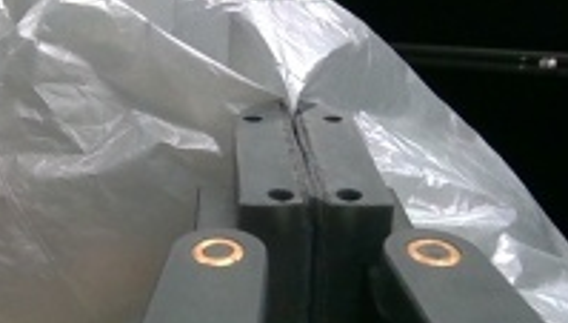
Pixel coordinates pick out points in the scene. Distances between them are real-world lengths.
Question: Now find how far point <503, 90> is from point <398, 287>. Roughly is fine. Write numbers in words.
Answer: one thousand one hundred seventy-two millimetres

Question: Compute the norm of the vector from point <492, 12> to point <101, 150>. Roughly is fine. Write numbers in words.
Answer: one thousand one hundred sixty-nine millimetres

Question: Which has the larger depth value, point <61, 218> or point <249, 261>?
Answer: point <61, 218>

Question: What's the straight distance from point <61, 218> over to point <38, 221>? Roughly is fine. Write numbers in words.
Answer: four millimetres

